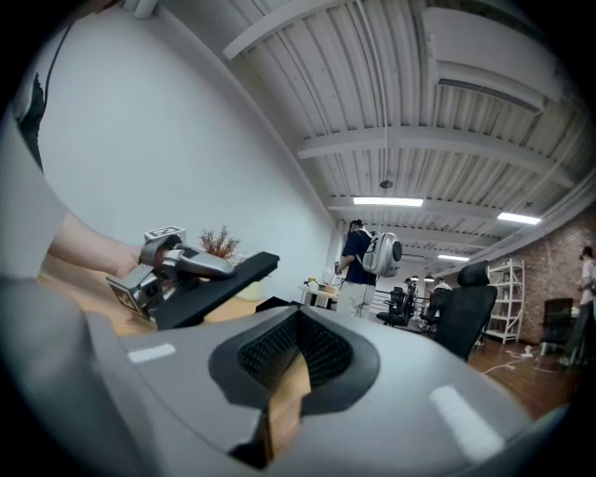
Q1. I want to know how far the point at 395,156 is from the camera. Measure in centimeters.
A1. about 185.5 cm

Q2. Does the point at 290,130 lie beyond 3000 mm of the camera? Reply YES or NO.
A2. NO

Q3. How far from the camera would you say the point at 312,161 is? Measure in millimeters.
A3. about 2577 mm

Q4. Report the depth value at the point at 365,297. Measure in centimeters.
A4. about 119.5 cm

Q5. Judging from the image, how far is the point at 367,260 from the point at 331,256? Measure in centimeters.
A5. about 316.6 cm

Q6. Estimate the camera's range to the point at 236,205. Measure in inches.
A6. about 57.3 in

